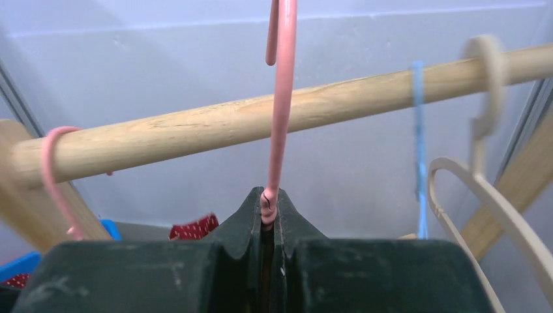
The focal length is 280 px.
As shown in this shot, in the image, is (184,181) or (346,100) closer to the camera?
(346,100)

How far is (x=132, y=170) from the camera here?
2.708 ft

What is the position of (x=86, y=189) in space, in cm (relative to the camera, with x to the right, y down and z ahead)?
(-61.0, 9.6, 91.4)

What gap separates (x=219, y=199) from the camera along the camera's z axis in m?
0.82

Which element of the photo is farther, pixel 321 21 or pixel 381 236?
pixel 381 236

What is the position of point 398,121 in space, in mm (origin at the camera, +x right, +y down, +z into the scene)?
(263, -81, 591)

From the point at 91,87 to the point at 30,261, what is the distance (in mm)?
457

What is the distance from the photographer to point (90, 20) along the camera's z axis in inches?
23.81

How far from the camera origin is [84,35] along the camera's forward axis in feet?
2.06

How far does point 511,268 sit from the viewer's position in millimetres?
588

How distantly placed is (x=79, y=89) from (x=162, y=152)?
70.5 centimetres

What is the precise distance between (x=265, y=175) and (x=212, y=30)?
362 mm

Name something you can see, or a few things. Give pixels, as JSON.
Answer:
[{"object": "pink hanger", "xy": [280, 117]}]

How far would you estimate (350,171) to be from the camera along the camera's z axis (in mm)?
679

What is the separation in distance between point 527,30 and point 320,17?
34.2 centimetres

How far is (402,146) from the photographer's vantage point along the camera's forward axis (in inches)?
24.36

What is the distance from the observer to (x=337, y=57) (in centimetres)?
54.7

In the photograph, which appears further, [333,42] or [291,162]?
[291,162]
